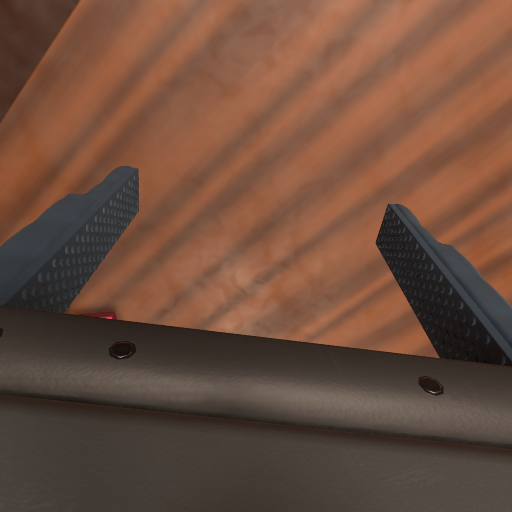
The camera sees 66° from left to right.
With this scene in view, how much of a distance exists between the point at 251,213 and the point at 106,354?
33.8cm

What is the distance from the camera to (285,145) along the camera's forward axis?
1.208ft

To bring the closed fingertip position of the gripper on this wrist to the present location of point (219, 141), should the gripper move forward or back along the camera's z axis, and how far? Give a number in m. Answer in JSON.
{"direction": "forward", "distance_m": 0.161}

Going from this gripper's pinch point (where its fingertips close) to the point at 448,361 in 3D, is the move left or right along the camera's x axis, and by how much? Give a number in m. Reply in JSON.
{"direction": "right", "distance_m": 0.037}

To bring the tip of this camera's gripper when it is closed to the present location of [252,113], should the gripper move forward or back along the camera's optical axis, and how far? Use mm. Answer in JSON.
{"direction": "forward", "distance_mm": 149}

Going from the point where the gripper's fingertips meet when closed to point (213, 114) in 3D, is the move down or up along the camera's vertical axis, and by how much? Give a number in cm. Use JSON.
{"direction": "up", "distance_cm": 10.3}

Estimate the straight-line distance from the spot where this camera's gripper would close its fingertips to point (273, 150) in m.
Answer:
0.181

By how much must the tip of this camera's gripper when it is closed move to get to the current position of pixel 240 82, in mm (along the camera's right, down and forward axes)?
(-17, -126, 137)

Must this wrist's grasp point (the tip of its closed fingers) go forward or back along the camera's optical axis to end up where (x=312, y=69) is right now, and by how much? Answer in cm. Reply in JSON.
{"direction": "forward", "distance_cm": 13.0}

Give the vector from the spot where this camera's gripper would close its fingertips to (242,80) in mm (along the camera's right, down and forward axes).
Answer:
(-15, -128, 136)

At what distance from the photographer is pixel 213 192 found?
1.288 feet

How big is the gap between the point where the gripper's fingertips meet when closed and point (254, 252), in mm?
219

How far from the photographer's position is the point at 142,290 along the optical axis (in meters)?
0.452

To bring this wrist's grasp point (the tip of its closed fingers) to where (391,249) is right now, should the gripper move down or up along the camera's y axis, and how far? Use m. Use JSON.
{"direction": "down", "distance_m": 0.023}

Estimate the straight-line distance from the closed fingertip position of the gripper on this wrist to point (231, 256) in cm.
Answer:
22.4

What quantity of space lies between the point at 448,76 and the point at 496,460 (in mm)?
356

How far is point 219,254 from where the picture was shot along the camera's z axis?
0.426 metres

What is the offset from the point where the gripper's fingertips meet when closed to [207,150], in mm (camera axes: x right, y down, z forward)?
(-49, -75, 166)

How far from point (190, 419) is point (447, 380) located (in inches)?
1.98

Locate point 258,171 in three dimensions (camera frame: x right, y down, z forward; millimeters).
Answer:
(2, -82, 381)
